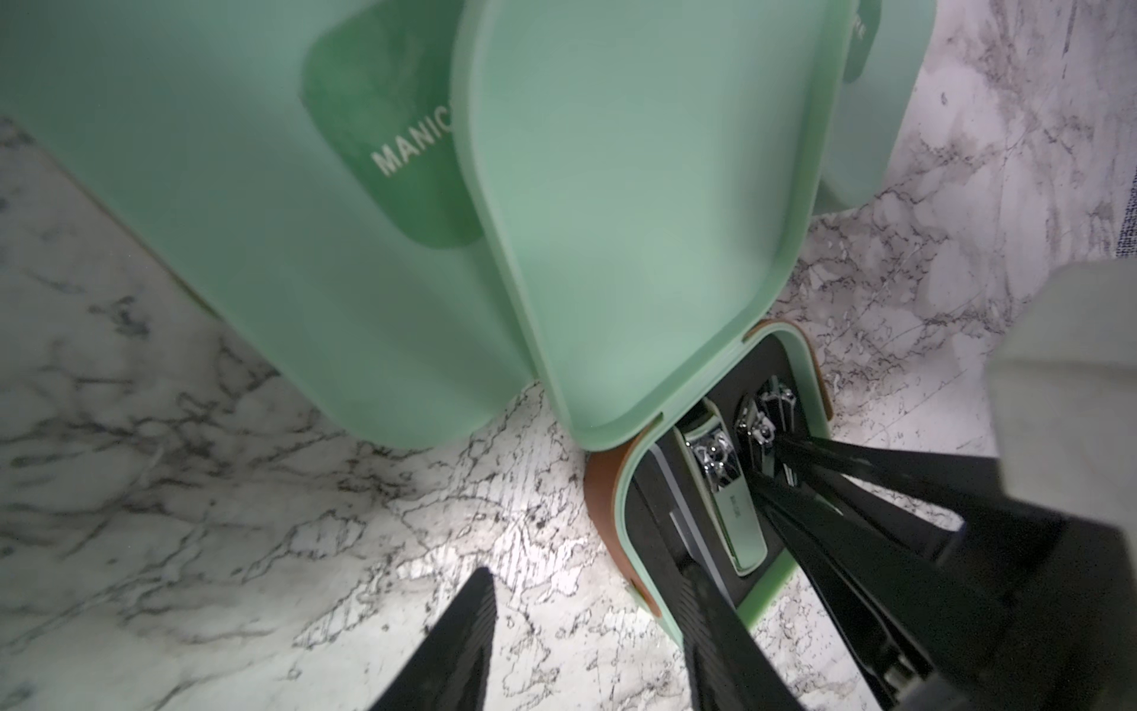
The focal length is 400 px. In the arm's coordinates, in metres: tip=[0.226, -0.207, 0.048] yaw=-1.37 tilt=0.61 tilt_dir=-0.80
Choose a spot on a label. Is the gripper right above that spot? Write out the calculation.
Label: pixel (376, 67)
Spot straight below the gripper: (519, 513)
Gap right in the image: about -0.035 m
Gap up in the image: about 0.103 m
Image right, in the arm's axes = (cos(yaw), sin(yaw)) = (cos(-1.37), sin(-1.37)) = (0.199, -0.980)
Image up, in the arm's axes = (-sin(yaw), cos(yaw)) = (0.980, 0.199)
Move = gap right * image right + gap up * image up = -0.035 * (0.199, -0.980) + 0.103 * (0.980, 0.199) = (0.094, 0.055) m
New position = tip + move = (0.226, -0.207) + (0.094, 0.055) = (0.320, -0.152) m
Length of the move = sqrt(0.094^2 + 0.055^2) = 0.109 m
Lined up (within 0.02 m)? 0.109 >= 0.02, so no
